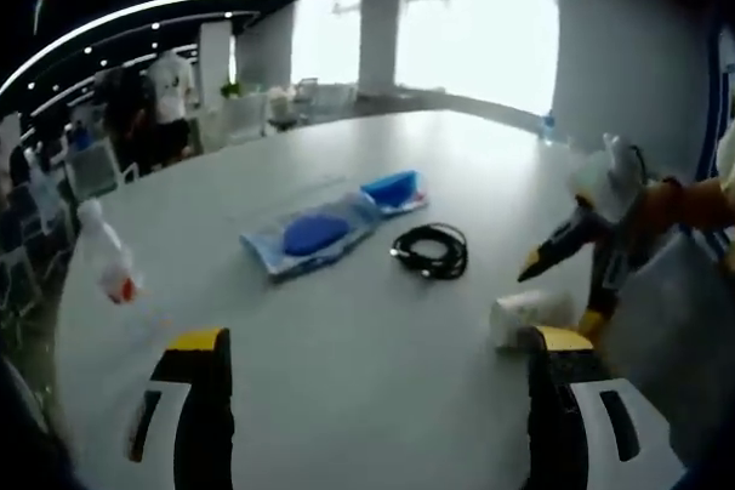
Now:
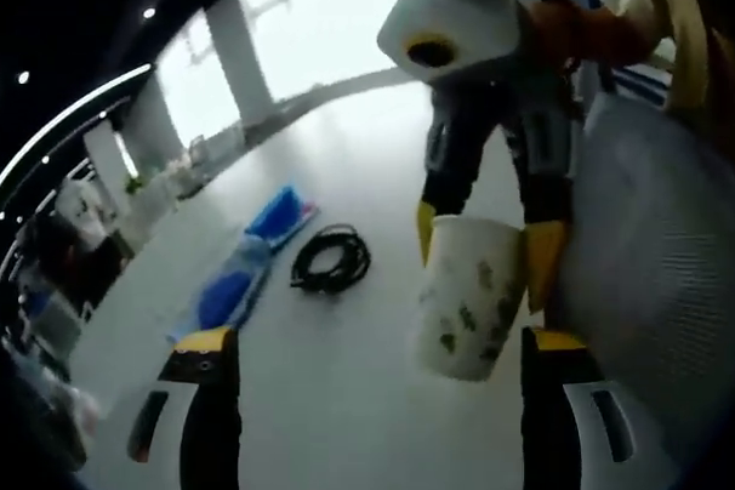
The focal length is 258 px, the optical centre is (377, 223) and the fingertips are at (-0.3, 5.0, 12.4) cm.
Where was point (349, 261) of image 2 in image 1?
[450, 259]
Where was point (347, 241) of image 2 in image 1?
[453, 245]
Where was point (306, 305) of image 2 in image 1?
[402, 276]
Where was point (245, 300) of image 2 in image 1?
[341, 245]
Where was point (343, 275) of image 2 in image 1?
[442, 268]
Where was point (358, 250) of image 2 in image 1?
[459, 255]
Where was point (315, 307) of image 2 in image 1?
[411, 282]
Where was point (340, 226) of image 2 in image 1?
[451, 228]
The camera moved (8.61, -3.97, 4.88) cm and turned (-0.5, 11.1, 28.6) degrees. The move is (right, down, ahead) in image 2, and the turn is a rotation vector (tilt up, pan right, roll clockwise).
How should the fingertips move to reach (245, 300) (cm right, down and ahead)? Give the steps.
Match in image 1: (341, 245)
Lens distortion: too large to triangulate
Depth by eye ≈ 31.5 cm
Right of the camera ≈ -18.4 cm
Down from the camera ≈ 10.8 cm
From the fingertips = (right, down, depth) - fingertips = (-18.4, 10.8, 31.5) - (-0.3, 5.0, 12.4) = (-18.1, 5.8, 19.1) cm
Between the fingers? no
